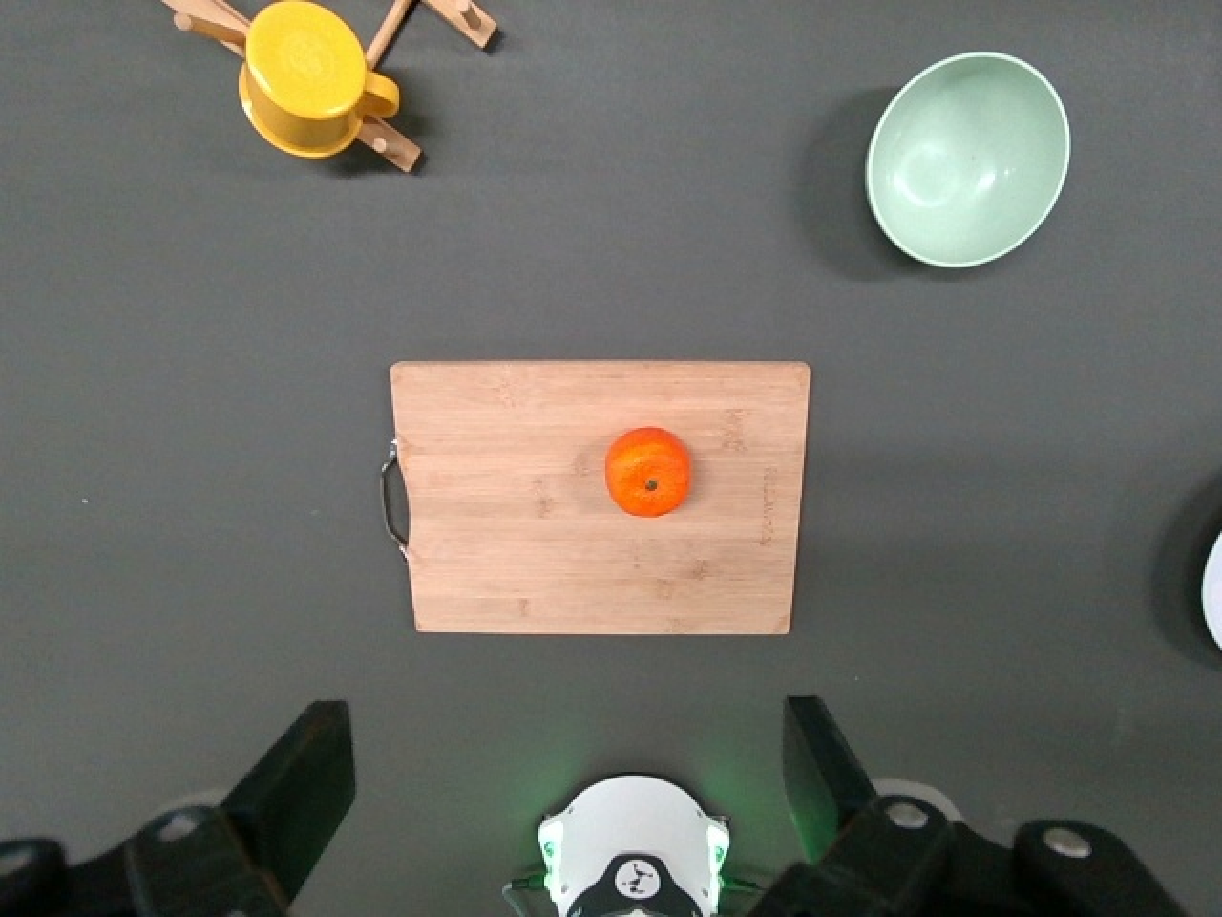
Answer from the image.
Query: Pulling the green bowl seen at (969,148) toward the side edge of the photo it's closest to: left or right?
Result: right
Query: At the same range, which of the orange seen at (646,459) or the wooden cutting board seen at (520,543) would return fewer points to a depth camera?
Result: the orange
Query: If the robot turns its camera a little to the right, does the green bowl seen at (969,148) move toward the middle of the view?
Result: yes
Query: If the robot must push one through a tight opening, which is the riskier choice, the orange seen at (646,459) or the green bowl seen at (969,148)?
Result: the green bowl
